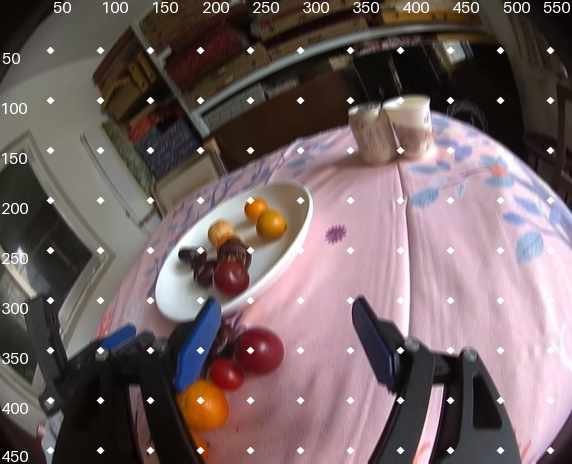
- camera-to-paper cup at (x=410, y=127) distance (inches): 9
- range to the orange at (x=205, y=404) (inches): 5
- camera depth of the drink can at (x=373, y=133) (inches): 11
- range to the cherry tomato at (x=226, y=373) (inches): 6
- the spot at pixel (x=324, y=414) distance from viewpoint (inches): 5
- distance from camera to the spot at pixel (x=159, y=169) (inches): 55
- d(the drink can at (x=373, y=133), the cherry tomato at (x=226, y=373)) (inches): 13
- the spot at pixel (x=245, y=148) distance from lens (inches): 45
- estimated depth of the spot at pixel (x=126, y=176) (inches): 48
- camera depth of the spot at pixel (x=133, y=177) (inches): 50
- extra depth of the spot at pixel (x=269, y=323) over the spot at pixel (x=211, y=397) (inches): 3
